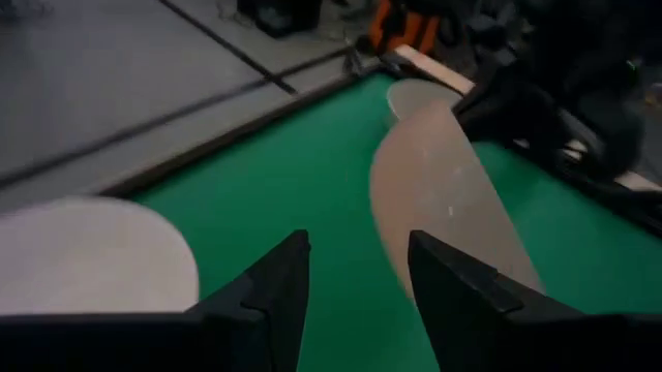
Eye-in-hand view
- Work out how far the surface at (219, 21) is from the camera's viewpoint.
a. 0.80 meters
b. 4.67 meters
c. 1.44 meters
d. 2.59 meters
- d
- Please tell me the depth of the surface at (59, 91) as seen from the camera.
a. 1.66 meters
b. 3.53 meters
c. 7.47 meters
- a
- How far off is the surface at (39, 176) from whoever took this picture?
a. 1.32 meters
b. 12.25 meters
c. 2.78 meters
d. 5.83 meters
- a
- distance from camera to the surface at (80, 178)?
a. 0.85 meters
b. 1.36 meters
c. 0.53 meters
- b
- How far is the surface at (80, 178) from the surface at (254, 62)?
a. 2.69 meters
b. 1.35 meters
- b
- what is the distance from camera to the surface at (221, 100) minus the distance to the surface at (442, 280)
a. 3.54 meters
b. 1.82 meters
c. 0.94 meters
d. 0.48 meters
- b
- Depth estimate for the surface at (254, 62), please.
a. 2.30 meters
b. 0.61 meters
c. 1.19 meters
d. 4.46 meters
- a
